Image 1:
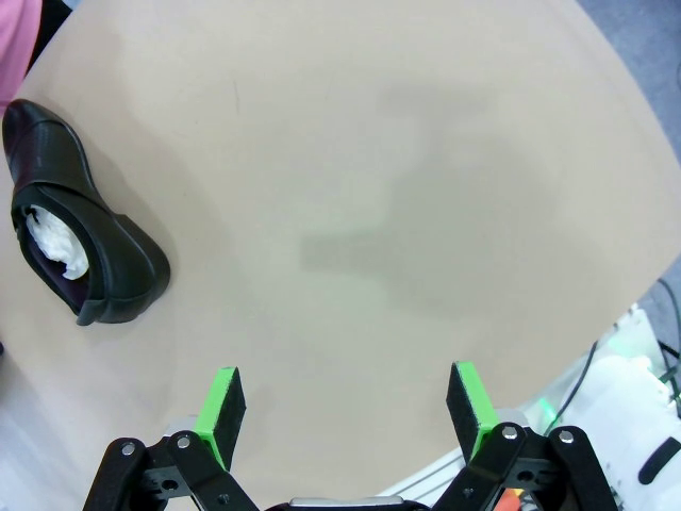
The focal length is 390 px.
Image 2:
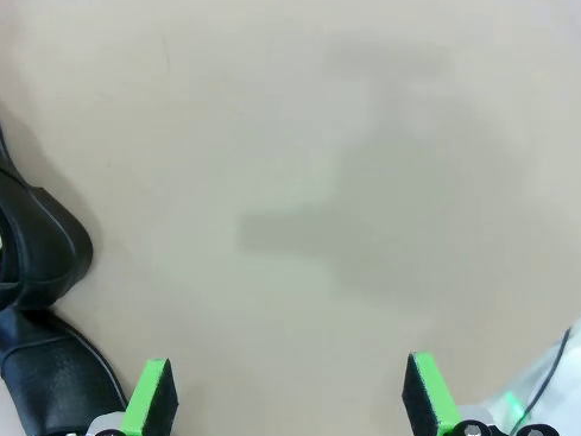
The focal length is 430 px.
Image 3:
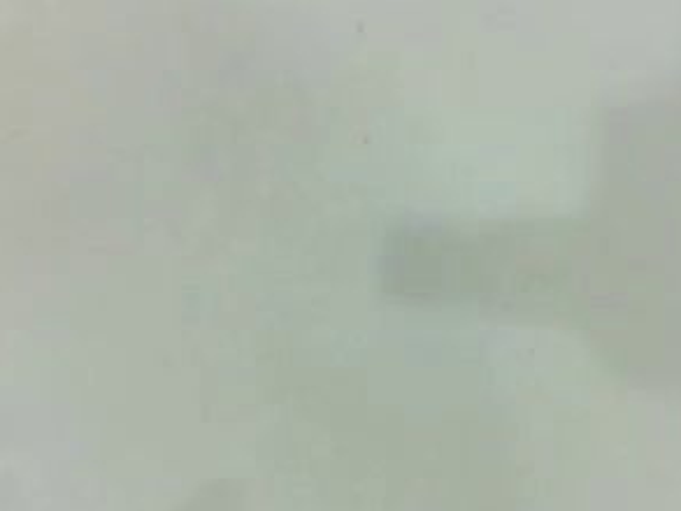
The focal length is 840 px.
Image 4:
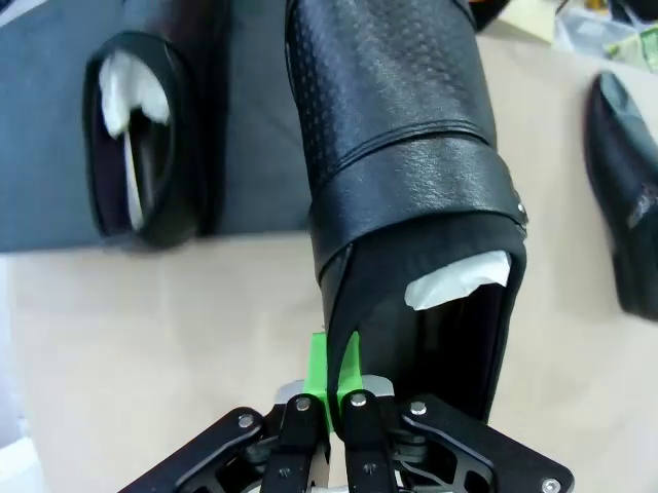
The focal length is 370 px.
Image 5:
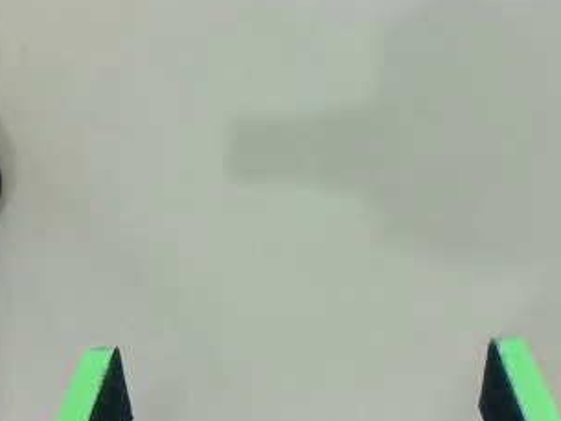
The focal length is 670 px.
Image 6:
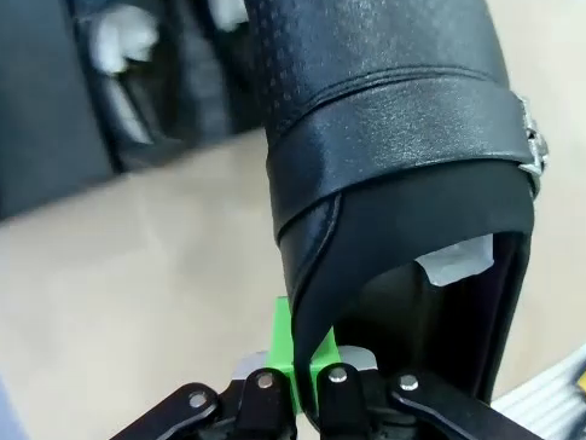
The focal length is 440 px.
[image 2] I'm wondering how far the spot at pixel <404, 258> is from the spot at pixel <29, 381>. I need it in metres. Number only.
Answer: 0.301
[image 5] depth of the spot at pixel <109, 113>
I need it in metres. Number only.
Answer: 0.305
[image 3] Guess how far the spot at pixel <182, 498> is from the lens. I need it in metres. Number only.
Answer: 0.352
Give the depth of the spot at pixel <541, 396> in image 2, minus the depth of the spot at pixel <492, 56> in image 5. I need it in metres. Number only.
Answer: 0.135
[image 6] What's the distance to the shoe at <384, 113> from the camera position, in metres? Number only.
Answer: 0.097
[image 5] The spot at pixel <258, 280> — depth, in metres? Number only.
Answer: 0.320
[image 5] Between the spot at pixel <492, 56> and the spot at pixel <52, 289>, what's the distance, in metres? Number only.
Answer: 0.245
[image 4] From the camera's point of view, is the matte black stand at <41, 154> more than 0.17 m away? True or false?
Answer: true
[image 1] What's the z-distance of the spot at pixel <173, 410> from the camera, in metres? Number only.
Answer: 0.345
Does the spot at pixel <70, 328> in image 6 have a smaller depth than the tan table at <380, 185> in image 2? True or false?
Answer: false
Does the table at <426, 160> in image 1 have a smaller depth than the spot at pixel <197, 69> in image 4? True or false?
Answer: false
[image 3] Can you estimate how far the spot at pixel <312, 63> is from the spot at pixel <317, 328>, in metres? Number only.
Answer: 0.099
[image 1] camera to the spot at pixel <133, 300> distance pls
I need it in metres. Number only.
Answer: 0.263
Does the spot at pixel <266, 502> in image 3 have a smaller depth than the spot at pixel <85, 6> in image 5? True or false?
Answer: false
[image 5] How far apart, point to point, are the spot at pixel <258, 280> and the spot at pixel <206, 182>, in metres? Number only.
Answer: 0.053
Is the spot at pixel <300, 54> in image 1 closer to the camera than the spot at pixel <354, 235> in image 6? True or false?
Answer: false
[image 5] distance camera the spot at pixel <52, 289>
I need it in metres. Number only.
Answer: 0.333
